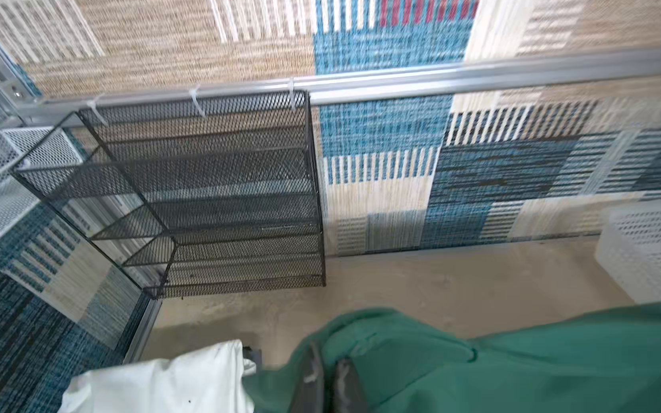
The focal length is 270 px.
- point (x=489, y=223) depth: 0.623 m
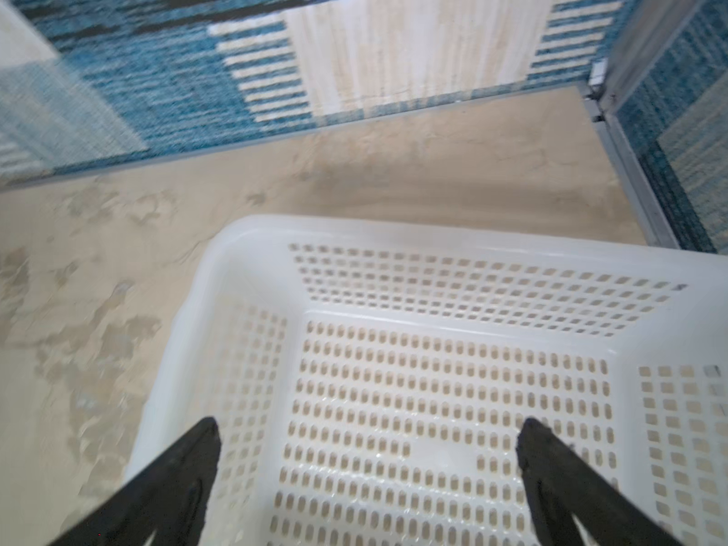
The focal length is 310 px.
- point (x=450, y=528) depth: 0.231 m
